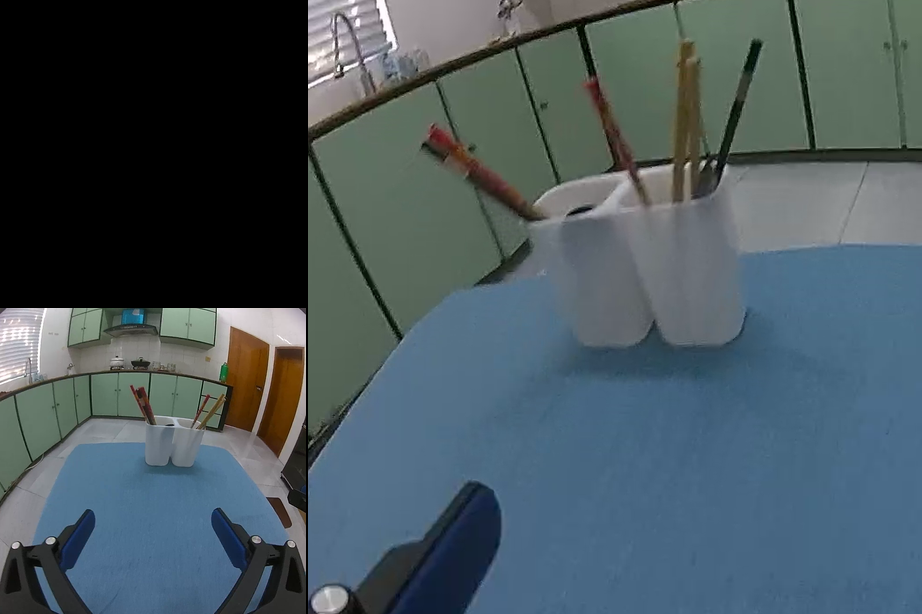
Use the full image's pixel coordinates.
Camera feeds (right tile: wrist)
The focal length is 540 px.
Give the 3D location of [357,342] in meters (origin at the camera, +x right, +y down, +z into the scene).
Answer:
(-0.791, 0.095, 1.515)

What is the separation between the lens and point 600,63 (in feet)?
7.480

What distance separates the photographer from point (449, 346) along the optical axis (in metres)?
0.538

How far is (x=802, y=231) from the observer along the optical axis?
62.84 inches

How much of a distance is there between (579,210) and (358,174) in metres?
1.321

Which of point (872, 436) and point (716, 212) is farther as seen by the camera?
point (716, 212)

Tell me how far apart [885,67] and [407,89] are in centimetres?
165.7

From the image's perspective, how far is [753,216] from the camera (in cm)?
178.0

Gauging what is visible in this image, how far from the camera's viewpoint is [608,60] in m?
2.254

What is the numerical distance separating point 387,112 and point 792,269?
146.8 cm

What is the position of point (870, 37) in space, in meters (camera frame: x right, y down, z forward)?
(0.876, -1.008, 1.635)

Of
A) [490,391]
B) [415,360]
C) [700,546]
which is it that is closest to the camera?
[700,546]

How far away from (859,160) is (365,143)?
1794 millimetres

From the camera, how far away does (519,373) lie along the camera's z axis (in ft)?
1.503

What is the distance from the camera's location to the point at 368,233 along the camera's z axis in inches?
59.62

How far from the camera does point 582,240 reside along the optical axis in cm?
38.6

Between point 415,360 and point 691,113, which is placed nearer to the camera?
point 691,113
